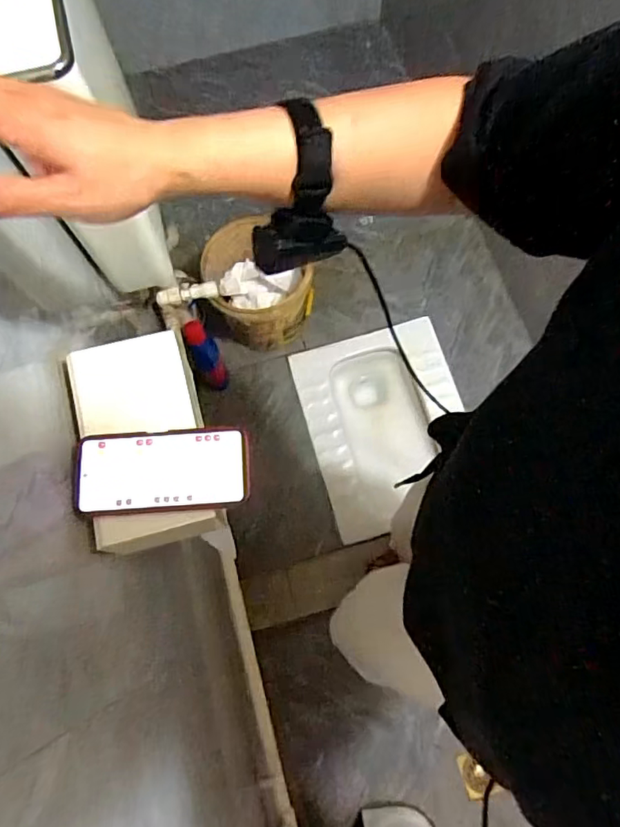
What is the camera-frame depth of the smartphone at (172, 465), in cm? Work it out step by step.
Edges: (75, 477), (249, 466)
Actual size across the view: about 16.9 cm
Size in pixels = sqrt((249 - 75)^2 + (477 - 466)^2) = 174 px
Focal length: about 540 px
Depth = focal length * actual size / size in pixels = 540 * 16.9 / 174 = 52.4 cm
